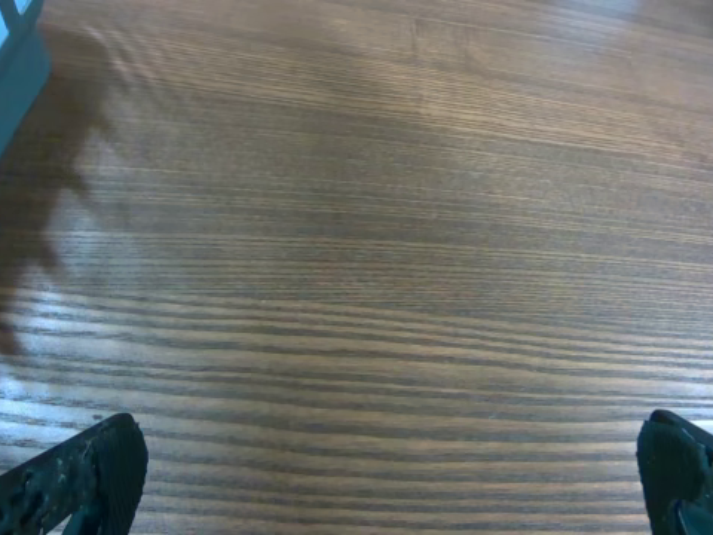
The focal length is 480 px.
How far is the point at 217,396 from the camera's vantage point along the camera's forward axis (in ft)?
0.62

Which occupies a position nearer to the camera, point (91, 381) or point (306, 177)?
point (91, 381)

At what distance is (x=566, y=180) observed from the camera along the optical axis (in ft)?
0.91

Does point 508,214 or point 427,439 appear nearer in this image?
point 427,439

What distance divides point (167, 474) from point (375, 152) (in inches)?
7.06

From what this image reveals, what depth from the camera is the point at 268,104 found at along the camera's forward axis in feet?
0.88

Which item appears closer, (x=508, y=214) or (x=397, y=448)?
(x=397, y=448)

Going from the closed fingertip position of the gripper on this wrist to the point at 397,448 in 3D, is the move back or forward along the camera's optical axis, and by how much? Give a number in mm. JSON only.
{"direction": "forward", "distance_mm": 93}

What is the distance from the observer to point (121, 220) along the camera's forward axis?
220mm

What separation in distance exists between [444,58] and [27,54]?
0.23m

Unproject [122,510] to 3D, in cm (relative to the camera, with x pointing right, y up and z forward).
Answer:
(-4.2, -4.4, 9.1)

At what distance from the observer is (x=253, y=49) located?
0.29 metres

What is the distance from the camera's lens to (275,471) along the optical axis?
0.586ft

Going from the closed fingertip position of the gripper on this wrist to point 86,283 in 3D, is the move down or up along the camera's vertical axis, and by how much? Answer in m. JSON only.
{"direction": "up", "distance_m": 0.028}

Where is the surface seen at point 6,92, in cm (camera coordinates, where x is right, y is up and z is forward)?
(-15.1, 7.6, 22.0)

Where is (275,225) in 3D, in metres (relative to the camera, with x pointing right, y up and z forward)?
(-0.038, 0.020, 0.231)

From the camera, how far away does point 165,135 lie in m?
0.25

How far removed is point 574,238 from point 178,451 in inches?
8.44

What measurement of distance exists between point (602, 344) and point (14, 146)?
11.40 inches

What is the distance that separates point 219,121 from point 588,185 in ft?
0.70

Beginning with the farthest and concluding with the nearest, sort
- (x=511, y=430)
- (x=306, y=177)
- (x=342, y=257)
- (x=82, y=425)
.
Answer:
(x=306, y=177) → (x=342, y=257) → (x=511, y=430) → (x=82, y=425)

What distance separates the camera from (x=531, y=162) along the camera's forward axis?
27.9 centimetres

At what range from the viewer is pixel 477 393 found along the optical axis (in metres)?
0.20

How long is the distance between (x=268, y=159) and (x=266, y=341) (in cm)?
9.7

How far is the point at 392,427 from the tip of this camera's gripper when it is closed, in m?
0.10

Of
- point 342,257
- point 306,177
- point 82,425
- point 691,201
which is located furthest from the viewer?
point 691,201

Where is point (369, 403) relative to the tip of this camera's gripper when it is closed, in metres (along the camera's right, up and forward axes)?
(-0.002, -0.021, 0.101)
